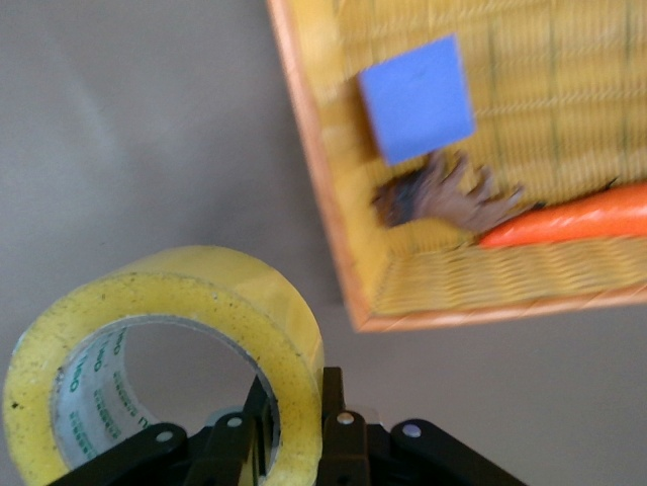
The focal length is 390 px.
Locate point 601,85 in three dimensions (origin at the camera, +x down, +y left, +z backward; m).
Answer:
(-0.118, -0.205, -0.289)

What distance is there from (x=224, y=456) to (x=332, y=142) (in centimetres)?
21.6

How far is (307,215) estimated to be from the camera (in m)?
0.346

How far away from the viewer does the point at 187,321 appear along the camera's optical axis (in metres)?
0.115

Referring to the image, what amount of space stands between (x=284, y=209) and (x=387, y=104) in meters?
0.137

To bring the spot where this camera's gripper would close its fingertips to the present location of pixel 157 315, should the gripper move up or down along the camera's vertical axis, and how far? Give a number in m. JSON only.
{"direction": "up", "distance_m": 0.039}

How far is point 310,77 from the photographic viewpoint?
0.814ft

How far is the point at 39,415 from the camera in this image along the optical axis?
120 millimetres

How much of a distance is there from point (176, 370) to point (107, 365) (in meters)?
0.302

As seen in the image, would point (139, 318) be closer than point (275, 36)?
Yes

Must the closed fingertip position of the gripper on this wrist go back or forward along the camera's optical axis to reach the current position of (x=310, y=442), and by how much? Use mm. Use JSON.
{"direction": "back", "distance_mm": 39}

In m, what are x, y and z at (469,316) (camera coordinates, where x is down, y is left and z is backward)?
(0.055, -0.110, -0.299)

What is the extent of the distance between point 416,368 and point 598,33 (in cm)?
31.8

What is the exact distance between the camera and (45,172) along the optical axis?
0.354 m

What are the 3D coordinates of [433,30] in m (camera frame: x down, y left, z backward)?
(-0.155, -0.078, -0.281)

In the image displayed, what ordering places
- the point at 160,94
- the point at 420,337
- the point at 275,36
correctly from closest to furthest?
the point at 275,36 < the point at 160,94 < the point at 420,337

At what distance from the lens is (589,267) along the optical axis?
0.302 metres

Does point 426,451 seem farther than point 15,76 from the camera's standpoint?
No

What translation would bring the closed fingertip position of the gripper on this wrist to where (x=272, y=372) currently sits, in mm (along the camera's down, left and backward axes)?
(-21, 5, 45)

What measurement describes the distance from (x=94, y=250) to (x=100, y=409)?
0.918ft

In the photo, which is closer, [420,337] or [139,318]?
[139,318]

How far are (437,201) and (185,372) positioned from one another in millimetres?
318

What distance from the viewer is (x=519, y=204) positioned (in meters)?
0.324

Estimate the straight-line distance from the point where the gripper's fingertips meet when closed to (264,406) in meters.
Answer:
0.036

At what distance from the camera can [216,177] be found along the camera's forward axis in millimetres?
341

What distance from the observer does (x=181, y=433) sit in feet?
0.361

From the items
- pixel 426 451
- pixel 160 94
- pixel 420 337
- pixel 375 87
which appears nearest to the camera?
pixel 426 451
